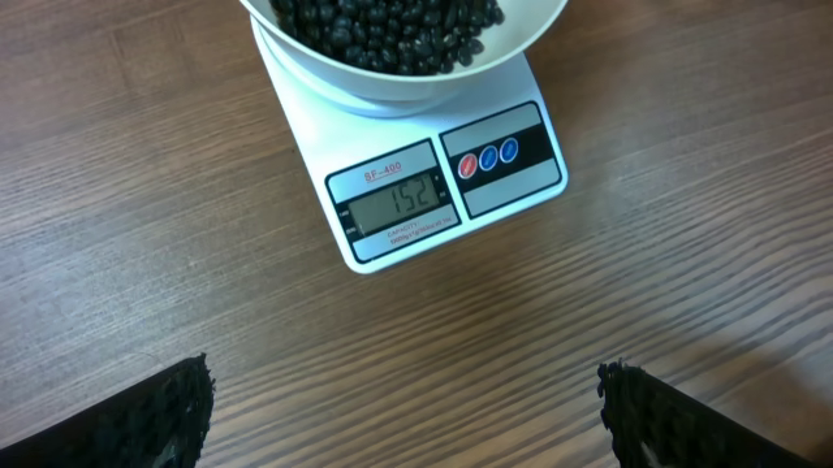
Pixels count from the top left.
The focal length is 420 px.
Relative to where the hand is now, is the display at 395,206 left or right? Easy: left.
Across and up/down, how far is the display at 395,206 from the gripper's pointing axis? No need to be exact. It's 0.01 m to the left and 0.02 m down in the gripper's frame.
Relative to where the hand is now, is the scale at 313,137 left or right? Easy: left.
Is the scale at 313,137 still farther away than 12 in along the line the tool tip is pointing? no
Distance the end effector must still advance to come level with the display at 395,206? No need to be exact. 0.16 m along the approach axis.
